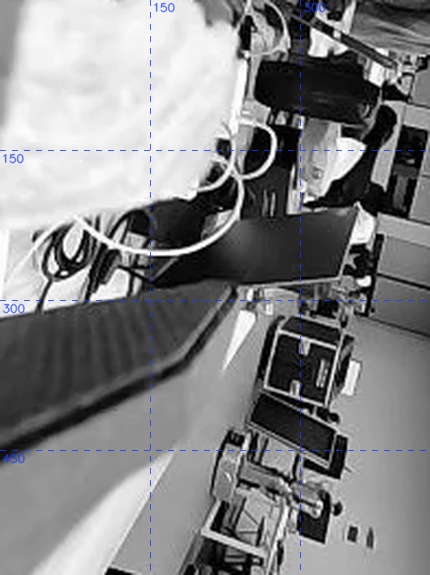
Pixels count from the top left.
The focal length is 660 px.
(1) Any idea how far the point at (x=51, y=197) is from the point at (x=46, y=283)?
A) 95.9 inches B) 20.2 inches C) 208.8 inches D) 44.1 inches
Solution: B) 20.2 inches
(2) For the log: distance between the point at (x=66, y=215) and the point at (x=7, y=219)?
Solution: 0.3 inches
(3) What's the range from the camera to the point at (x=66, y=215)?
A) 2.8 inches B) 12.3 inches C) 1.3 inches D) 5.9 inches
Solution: A) 2.8 inches
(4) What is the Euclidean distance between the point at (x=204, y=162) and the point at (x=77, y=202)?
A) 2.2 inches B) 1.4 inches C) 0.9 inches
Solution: C) 0.9 inches
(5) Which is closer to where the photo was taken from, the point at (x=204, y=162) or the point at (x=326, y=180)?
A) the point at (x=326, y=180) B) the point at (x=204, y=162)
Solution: B) the point at (x=204, y=162)
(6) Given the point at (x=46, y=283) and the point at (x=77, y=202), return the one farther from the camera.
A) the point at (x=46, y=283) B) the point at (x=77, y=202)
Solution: A) the point at (x=46, y=283)
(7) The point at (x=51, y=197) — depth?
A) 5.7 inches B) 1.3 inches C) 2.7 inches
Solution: C) 2.7 inches
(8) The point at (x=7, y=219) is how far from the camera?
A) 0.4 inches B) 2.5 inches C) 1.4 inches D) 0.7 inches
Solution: B) 2.5 inches
